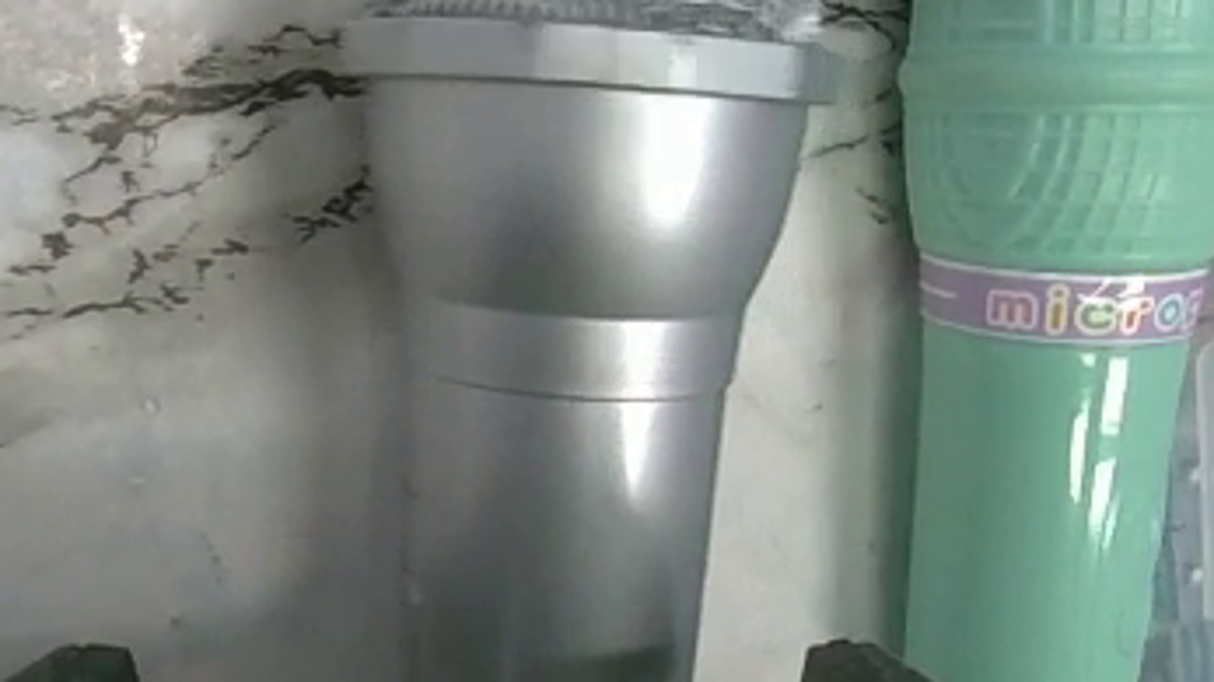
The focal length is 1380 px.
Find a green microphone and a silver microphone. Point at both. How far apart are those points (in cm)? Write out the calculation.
Green microphone: at (1075, 281), depth ≈ 17.1 cm
Silver microphone: at (568, 529), depth ≈ 13.7 cm
Difference across the image ≈ 7.1 cm
Depth difference = 17.1 − 13.7 = 3.4 cm
Straight-line distance = √(difference across the image² + depth difference²) = √(7.1² + 3.4²) = 7.9 cm
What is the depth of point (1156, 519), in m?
0.192
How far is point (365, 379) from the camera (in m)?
0.163
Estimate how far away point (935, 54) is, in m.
0.173
